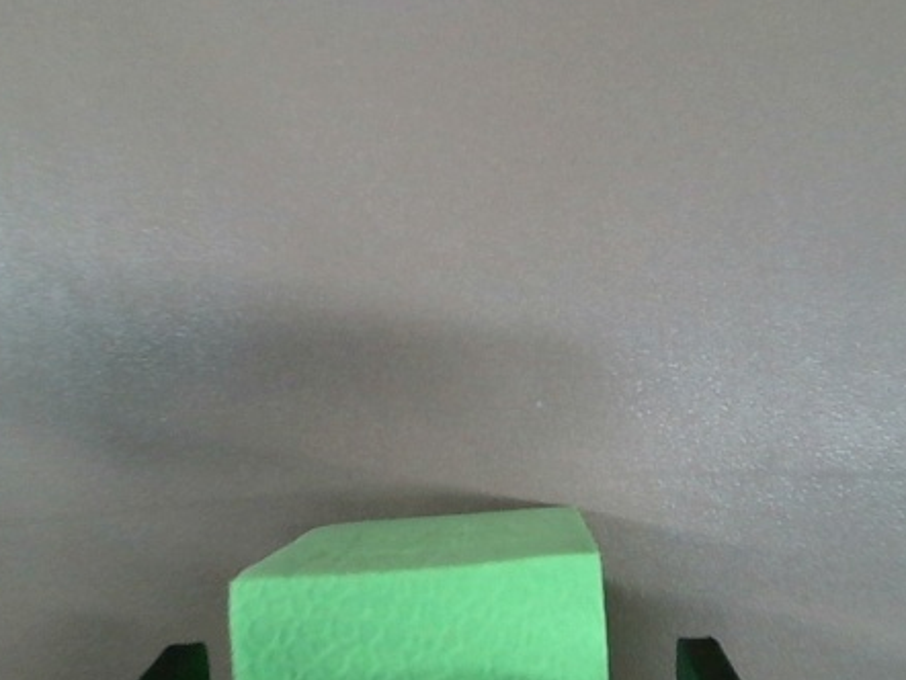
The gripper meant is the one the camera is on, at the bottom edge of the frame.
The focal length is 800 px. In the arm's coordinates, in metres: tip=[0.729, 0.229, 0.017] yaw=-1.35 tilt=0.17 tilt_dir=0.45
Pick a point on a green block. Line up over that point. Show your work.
Green block: at (423, 678)
Spot straight below the gripper: (446, 652)
Offset right in the picture ≈ 0.000 m
Offset up in the picture ≈ 0.008 m, after correcting for the viewing angle (in raw pixels, the point is below the landing spot)
Picture right, in the arm's axes = (cos(yaw), sin(yaw)) = (cos(-1.35), sin(-1.35)) = (0.219, -0.976)
Picture up, in the arm's axes = (-sin(yaw), cos(yaw)) = (0.976, 0.219)
Move = offset right × picture right + offset up × picture up = 0.000 × (0.219, -0.976) + 0.008 × (0.976, 0.219) = (0.008, 0.002) m
Target = tip + move = (0.729, 0.229) + (0.008, 0.002) = (0.737, 0.231) m
Distance to move = √(0.008² + 0.002²) = 0.008 m
Lined up already (within 0.02 m)? 0.008 < 0.02, so yes
